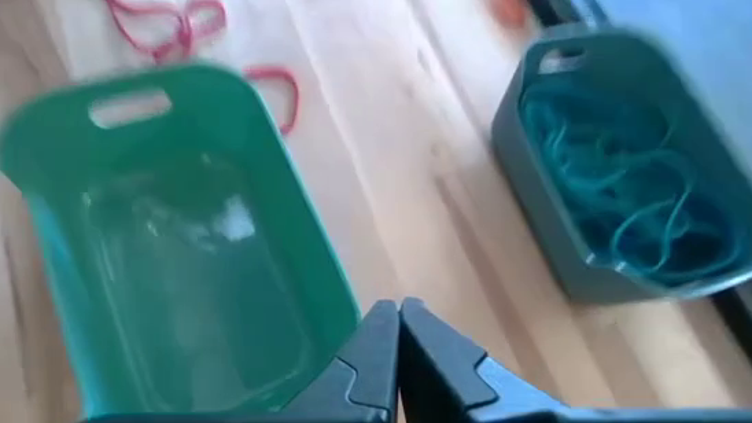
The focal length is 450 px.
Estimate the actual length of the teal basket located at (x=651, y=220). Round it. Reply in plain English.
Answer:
Taking its longest dimension, the teal basket located at (x=651, y=220) measures about 16 cm.
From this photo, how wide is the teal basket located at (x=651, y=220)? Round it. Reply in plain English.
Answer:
To fit around the teal basket located at (x=651, y=220), the fingers should spread 11 cm.
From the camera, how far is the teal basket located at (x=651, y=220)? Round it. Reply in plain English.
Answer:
The estimated depth of the teal basket located at (x=651, y=220) from the camera is 24 cm.
